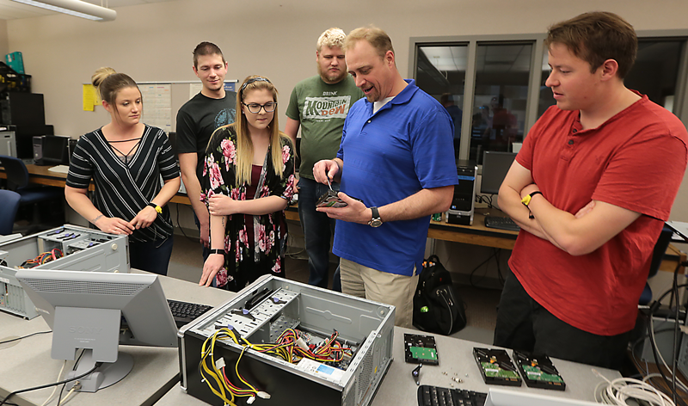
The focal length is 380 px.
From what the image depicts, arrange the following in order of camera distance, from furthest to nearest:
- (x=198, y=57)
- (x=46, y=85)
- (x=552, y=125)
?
(x=46, y=85), (x=198, y=57), (x=552, y=125)

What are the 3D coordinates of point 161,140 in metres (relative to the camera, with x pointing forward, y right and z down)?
(1.86, -0.89, -0.30)

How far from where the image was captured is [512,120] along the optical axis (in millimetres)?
3230

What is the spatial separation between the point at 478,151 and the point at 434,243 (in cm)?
90

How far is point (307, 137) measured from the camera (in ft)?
7.64

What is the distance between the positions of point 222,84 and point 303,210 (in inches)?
36.2

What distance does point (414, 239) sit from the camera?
139 centimetres

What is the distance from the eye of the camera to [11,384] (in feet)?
3.18

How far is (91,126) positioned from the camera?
4.82 metres

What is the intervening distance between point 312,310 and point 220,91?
1692 mm

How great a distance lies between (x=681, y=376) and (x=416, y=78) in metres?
2.76

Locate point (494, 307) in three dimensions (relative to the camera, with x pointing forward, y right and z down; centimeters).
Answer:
(303, 119, 83)

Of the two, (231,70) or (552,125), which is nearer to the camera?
(552,125)

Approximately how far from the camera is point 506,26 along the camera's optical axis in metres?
2.97

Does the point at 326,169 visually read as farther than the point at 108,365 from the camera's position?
Yes

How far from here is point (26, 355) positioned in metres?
1.09

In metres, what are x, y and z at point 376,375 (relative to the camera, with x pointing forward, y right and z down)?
(0.96, 0.08, 0.43)

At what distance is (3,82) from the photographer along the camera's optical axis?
482 cm

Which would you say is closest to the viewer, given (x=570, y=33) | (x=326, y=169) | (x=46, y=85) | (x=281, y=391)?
(x=281, y=391)

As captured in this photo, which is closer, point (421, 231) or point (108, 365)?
point (108, 365)

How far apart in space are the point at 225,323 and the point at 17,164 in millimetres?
4164

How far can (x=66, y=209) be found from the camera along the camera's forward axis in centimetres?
485

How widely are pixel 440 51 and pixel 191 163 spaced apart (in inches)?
90.9
